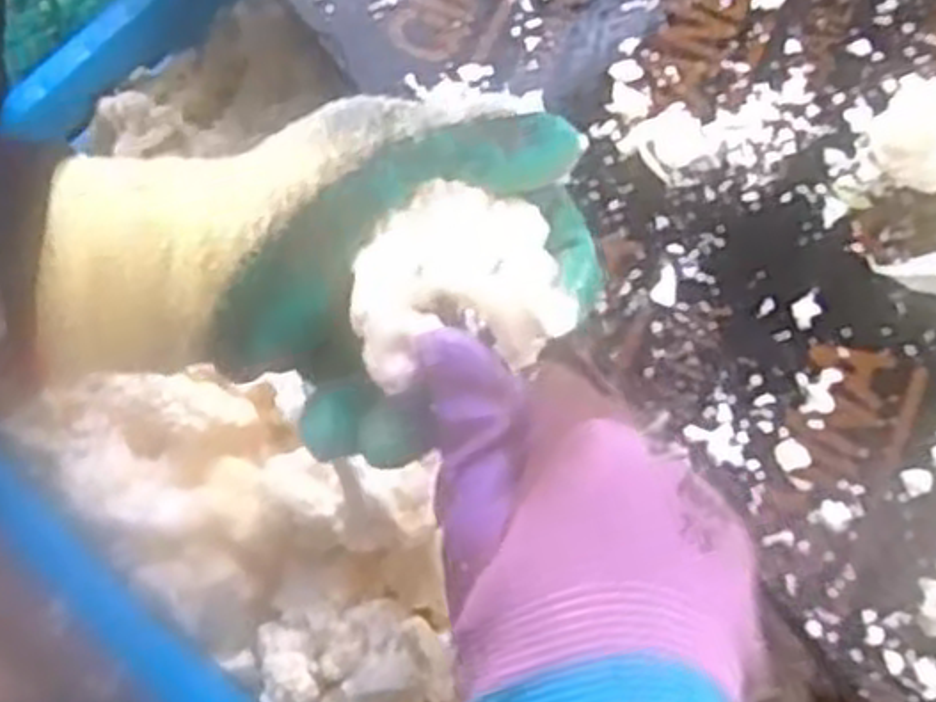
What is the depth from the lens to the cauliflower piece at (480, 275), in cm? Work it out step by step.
Opposite edges: (350, 305), (579, 305)
Real size across the view ~ 6.7 cm
Size in pixels = 579 - 350 = 229 px
Focal length ~ 1210 px
Depth = focal length * real size / size in pixels = 1210 * 6.7 / 229 = 35.4 cm
